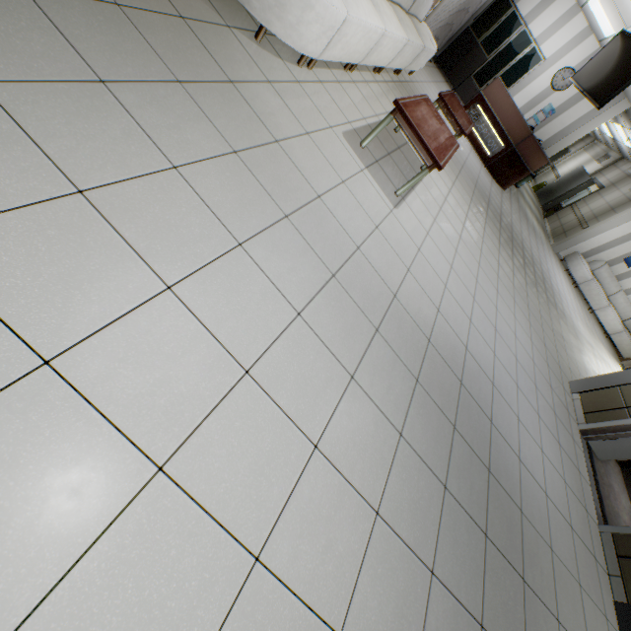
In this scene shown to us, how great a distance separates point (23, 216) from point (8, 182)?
14cm

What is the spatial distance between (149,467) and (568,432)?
5258 millimetres

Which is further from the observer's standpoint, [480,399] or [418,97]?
[418,97]

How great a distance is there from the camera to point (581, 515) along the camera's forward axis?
3443 millimetres

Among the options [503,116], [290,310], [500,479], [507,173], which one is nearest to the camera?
[290,310]

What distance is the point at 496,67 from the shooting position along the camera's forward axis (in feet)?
31.1

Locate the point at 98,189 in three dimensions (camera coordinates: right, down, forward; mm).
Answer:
(-910, -526, 1320)

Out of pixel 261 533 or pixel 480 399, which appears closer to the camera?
pixel 261 533

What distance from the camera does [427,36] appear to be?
584 cm

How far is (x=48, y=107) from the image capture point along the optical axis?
1.32 meters

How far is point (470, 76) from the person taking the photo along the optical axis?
9.84m

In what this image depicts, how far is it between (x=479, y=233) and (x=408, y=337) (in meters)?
3.85

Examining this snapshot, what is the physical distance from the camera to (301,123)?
8.89ft

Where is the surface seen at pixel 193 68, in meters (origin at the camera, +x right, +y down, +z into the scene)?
(-0.79, -1.60, 2.04)

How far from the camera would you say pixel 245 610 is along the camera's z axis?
1.09 meters

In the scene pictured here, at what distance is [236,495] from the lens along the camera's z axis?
47.7 inches

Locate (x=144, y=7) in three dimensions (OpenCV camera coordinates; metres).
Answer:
(-1.06, -1.91, 1.96)

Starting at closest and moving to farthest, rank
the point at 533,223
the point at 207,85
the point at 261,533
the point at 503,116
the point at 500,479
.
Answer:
the point at 261,533 → the point at 207,85 → the point at 500,479 → the point at 503,116 → the point at 533,223

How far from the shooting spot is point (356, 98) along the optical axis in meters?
3.90

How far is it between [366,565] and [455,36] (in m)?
13.7

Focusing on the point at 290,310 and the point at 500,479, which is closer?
the point at 290,310

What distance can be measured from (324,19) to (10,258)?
10.1 ft

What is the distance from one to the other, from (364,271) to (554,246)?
42.0 feet
